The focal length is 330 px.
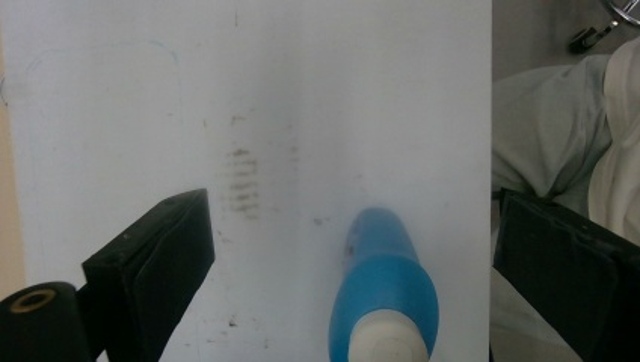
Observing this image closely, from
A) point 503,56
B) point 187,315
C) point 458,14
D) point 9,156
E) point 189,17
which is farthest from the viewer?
point 503,56

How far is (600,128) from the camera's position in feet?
1.27

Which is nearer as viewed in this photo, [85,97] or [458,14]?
[458,14]

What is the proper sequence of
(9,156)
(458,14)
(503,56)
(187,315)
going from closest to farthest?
(458,14) < (187,315) < (9,156) < (503,56)

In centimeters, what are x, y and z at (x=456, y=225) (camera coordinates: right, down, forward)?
(12.9, 4.2, 31.1)

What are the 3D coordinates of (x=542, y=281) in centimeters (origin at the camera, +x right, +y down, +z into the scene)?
(5.3, 2.4, 7.7)

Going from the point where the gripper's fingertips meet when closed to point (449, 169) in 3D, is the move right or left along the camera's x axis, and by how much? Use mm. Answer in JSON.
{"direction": "right", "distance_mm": 111}

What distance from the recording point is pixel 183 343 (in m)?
0.35

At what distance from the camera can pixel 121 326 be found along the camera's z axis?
0.06 m

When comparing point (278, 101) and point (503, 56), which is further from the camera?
point (503, 56)

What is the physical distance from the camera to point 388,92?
0.31m

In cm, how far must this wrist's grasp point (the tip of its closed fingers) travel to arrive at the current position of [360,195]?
20.7

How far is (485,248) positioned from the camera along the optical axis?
309 mm

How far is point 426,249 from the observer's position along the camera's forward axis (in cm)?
31.5

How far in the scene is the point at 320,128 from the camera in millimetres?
318

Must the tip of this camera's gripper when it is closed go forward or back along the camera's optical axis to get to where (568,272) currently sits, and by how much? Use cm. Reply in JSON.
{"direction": "back", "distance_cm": 4.3}

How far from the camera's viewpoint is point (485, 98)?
0.984 ft

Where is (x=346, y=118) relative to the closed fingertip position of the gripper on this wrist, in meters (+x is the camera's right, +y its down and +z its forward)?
(0.015, -0.068, 0.201)

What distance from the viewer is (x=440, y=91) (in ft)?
1.00

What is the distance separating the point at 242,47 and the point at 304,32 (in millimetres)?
63

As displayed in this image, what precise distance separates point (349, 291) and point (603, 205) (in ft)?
1.26

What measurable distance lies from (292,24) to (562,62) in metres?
0.99

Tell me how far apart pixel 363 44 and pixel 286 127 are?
107 millimetres

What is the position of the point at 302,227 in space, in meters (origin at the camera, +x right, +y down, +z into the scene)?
(-0.018, 0.046, 0.327)

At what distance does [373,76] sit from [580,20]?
1.00m

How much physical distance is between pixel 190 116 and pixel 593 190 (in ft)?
1.53

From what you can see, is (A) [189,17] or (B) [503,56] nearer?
(A) [189,17]
